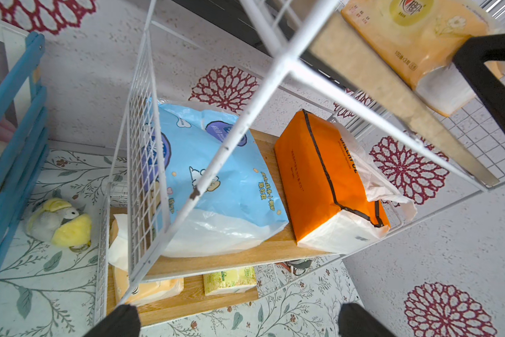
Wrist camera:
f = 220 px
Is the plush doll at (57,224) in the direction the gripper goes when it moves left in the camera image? Yes.
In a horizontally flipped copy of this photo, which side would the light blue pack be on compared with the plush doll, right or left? Left.
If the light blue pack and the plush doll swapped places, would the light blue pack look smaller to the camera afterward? Yes.
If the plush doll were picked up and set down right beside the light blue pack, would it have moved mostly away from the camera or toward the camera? Toward the camera.
